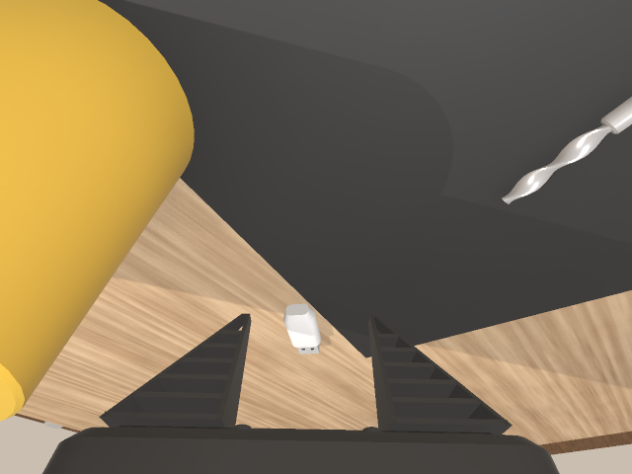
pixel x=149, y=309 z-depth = 7 inches
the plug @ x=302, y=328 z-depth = 6 inches
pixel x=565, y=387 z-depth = 9 inches
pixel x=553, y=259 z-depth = 5 inches
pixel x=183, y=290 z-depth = 6 inches
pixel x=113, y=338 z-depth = 8 inches
